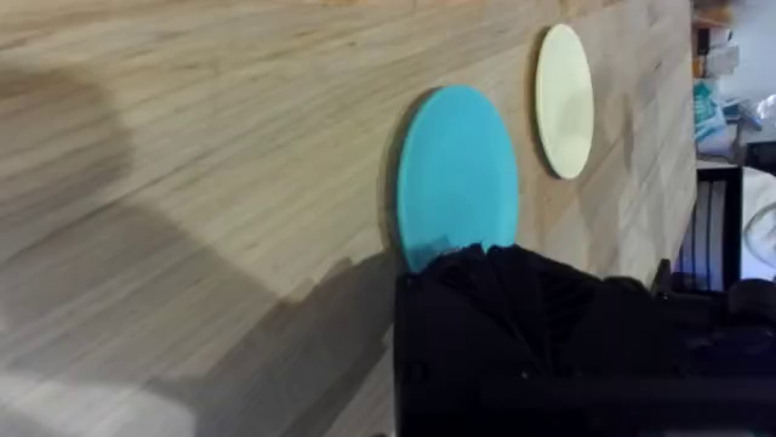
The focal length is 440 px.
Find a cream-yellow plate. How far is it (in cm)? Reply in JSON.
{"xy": [564, 83], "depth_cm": 33.7}
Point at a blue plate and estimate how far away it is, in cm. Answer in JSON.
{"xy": [456, 189], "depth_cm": 22.6}
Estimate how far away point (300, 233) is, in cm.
15.9
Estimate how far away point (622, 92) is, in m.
0.488
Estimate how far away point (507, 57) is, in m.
0.279
